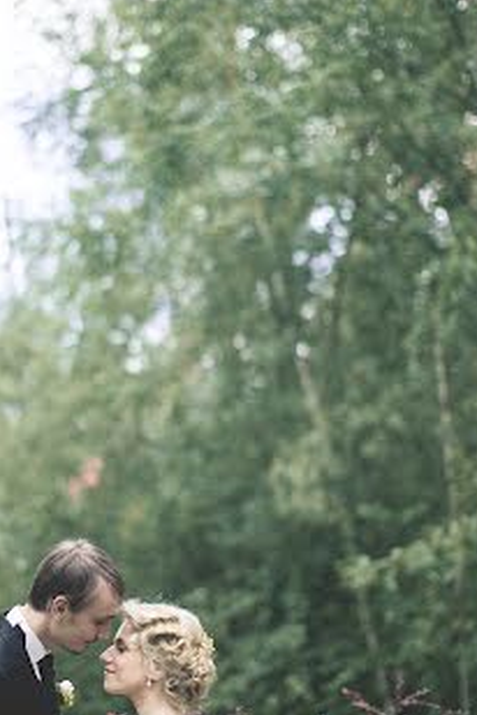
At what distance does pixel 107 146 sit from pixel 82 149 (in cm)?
26

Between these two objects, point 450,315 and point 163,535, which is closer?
point 450,315

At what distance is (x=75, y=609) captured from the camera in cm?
298

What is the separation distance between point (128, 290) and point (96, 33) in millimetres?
2261

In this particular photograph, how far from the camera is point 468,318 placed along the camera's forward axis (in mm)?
8121

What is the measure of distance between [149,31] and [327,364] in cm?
316

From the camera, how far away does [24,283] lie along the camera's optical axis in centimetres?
1142

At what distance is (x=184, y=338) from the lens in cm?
1046

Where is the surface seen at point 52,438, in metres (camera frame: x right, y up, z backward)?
(-1.77, -0.77, -10.72)

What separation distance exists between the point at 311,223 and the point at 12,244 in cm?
303

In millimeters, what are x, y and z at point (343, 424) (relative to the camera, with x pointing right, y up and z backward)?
(873, -559, -9482)

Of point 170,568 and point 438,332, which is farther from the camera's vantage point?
point 170,568

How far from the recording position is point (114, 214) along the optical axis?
10028mm

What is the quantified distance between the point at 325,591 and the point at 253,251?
2976 millimetres

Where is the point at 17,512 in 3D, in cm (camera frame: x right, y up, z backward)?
(-210, -147, -1069)

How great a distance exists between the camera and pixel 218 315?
1006 centimetres

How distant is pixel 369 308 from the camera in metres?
9.74

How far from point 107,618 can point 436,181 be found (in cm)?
584

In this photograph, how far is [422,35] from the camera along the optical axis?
7.35 meters

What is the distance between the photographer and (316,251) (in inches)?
382
